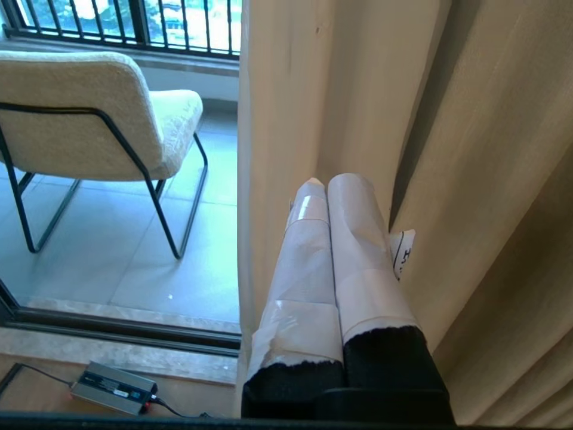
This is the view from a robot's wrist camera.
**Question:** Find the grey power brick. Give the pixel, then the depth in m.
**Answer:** (x=112, y=388), 1.15 metres

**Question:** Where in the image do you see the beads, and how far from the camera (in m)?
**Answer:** I don't see any beads in this image.

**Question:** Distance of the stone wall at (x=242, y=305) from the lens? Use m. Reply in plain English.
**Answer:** I'd need a view that shows the stone wall, and this one doesn't.

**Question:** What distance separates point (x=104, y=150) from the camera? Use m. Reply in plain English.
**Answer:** The picture puts point (x=104, y=150) at a depth of 1.27 metres.

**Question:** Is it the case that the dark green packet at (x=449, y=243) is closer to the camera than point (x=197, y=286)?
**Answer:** I'd need a view that shows the dark green packet, and this one doesn't.

